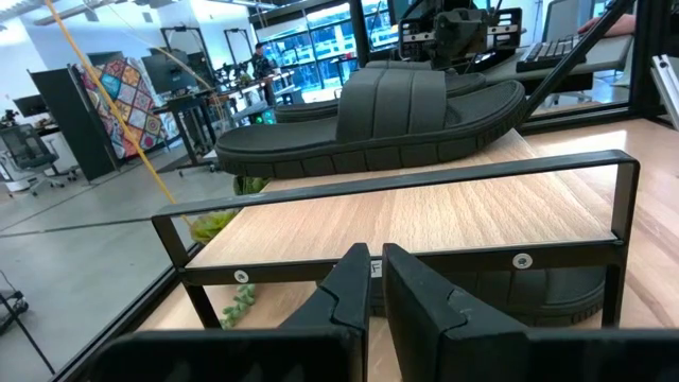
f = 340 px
Which lies at the greater depth: the surface at (535, 118) or the surface at (212, 192)?
A: the surface at (212, 192)
B: the surface at (535, 118)
A
Guess how far the surface at (508, 206) is from the lens.
A: 17.1 centimetres
B: 78.0 centimetres
C: 36.5 centimetres
A
How much distance separates the camera from the surface at (228, 139)?
A: 31.4 centimetres
B: 16.1 centimetres
A
Which lies at the greater depth: the surface at (89, 292) or the surface at (293, 179)?
A: the surface at (89, 292)
B: the surface at (293, 179)
A
